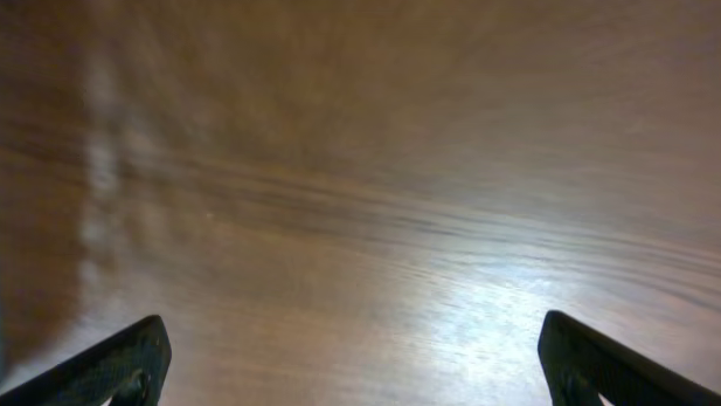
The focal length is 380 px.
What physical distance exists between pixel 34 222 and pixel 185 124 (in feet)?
0.316

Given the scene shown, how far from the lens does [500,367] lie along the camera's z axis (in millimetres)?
239

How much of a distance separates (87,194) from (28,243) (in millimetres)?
45

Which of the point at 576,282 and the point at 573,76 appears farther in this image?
the point at 576,282

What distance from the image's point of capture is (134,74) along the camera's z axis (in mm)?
161

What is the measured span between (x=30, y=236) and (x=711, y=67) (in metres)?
0.334

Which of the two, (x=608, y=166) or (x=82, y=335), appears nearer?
(x=608, y=166)

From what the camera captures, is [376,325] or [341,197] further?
[376,325]

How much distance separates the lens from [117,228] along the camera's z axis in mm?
189

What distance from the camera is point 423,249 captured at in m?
0.201

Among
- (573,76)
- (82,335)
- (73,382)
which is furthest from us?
(82,335)

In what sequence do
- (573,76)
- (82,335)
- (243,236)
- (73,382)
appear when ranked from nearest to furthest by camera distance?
(73,382), (573,76), (243,236), (82,335)

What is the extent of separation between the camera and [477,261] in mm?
205

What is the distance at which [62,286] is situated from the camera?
202 millimetres

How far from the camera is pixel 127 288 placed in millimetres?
204

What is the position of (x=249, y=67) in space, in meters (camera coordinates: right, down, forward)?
(-0.047, -0.058, 0.161)

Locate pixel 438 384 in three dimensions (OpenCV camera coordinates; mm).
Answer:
(50, 116, 243)

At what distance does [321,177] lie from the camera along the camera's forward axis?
0.182 meters

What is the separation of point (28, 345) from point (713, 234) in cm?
39.0

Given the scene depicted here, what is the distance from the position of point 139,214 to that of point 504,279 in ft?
0.638

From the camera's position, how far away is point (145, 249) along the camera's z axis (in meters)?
0.195

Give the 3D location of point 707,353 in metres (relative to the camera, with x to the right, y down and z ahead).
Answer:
(0.222, 0.096, 0.242)

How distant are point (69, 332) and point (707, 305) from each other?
0.375m
